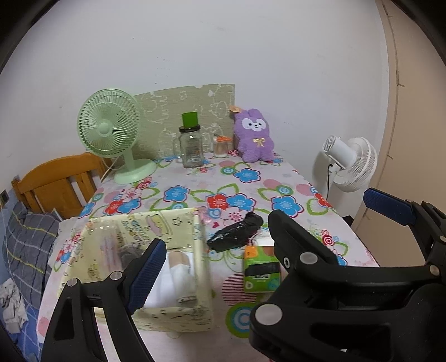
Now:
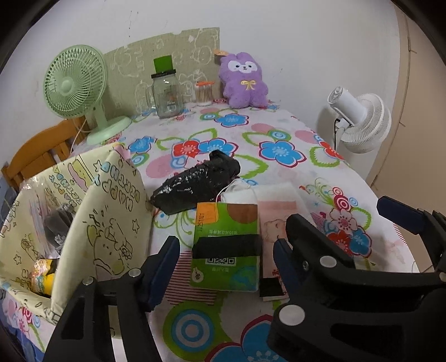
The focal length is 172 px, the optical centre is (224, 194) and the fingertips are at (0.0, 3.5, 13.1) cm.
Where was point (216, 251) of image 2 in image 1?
[258, 271]
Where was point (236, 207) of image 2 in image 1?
[267, 247]
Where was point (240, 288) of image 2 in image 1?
[272, 289]
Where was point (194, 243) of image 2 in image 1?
[244, 268]
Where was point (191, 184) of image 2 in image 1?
[236, 234]
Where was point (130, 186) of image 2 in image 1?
[203, 236]
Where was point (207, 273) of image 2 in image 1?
[254, 283]
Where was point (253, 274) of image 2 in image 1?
[277, 282]
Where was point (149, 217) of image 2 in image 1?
[207, 254]
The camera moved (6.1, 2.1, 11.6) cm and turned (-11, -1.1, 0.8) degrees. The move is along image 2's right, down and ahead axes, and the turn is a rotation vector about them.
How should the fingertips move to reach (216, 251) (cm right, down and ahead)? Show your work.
Same point in image 1: (258, 271)
Lens distortion: too large to triangulate
Depth: about 12.9 cm
Right of the camera: about -0.7 cm
Down from the camera: about 4.4 cm
From the fingertips = (right, down, depth) - fingertips = (-0.7, 4.4, 12.9) - (0.0, 3.5, 13.1) = (-0.7, 0.9, -0.2) cm
Between the fingers? yes
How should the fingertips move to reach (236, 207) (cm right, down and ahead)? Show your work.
Same point in image 1: (267, 247)
Lens distortion: too large to triangulate
Depth: about 14.5 cm
Right of the camera = (x - centre x) * depth / focal length = (236 - 224) * 14.5 / 172 = 1.0 cm
Down from the camera = (y - centre y) * depth / focal length = (207 - 194) * 14.5 / 172 = 1.1 cm
From the fingertips = (right, down, depth) - fingertips = (1.0, 1.1, 14.5) - (0.0, 3.5, 13.1) = (1.0, -2.4, 1.4) cm
Between the fingers? no
